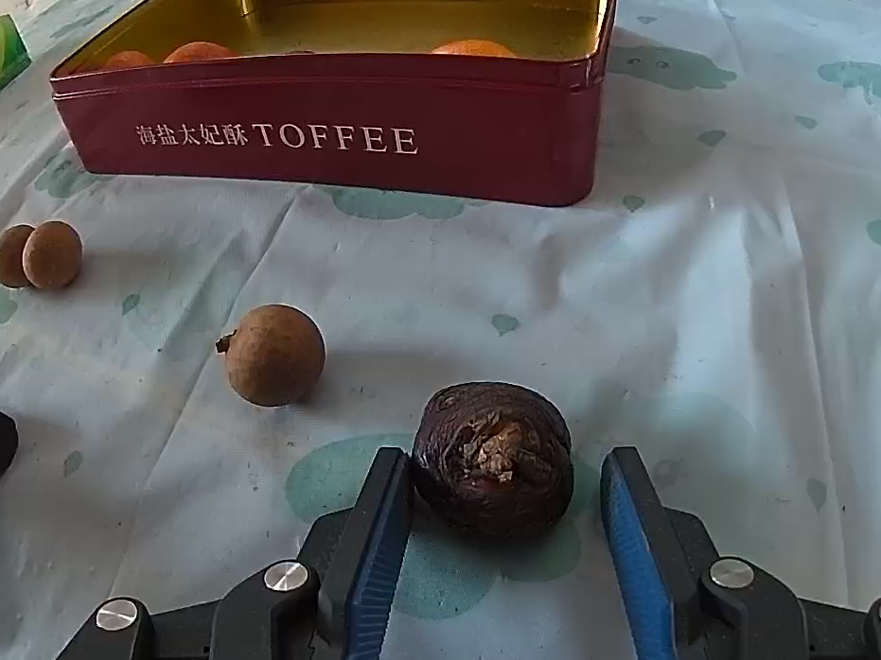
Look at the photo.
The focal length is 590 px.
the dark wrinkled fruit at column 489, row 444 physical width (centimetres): 3.2
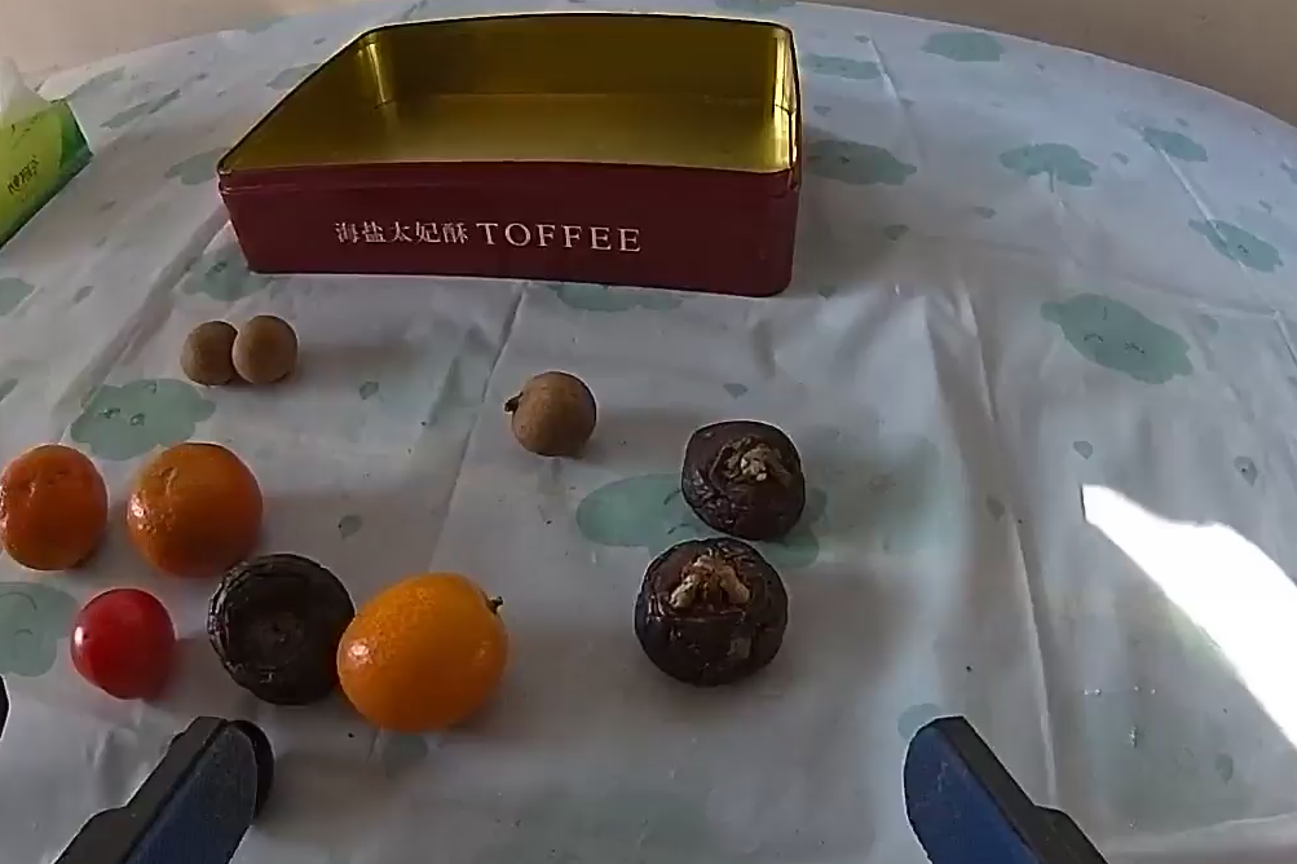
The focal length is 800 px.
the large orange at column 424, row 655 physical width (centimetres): 4.0
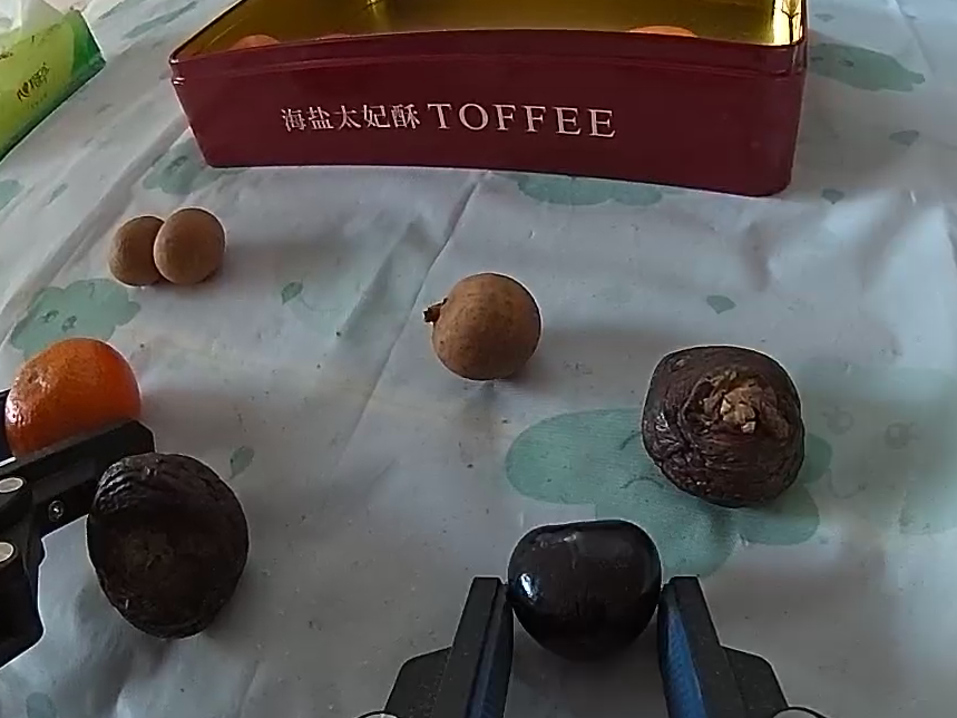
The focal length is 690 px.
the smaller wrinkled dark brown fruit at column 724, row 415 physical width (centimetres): 3.3
